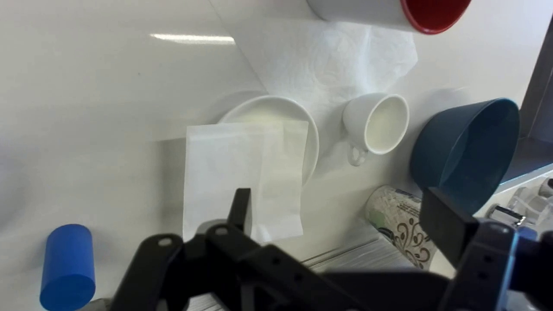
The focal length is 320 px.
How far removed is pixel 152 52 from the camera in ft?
0.748

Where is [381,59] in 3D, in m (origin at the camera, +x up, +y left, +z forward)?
(0.105, -0.111, 0.343)

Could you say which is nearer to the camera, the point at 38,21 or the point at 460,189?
the point at 38,21

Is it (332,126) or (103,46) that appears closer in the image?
(103,46)

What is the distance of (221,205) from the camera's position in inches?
11.77

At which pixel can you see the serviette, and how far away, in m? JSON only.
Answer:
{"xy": [224, 163], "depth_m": 0.283}

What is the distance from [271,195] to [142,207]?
117 millimetres

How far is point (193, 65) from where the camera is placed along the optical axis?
0.805 ft

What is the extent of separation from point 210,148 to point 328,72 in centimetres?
13.7

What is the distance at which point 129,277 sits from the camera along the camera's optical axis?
9.1cm

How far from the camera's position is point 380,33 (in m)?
0.329

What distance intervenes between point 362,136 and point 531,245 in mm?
200

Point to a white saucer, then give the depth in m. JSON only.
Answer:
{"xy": [312, 143], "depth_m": 0.318}

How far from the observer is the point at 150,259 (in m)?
0.099

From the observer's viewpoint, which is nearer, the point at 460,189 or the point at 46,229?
the point at 46,229

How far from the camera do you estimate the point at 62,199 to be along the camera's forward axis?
23.3 cm

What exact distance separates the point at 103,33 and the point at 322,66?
185 mm

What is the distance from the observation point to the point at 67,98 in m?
0.212

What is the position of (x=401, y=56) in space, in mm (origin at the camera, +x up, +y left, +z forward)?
(113, -139, 358)
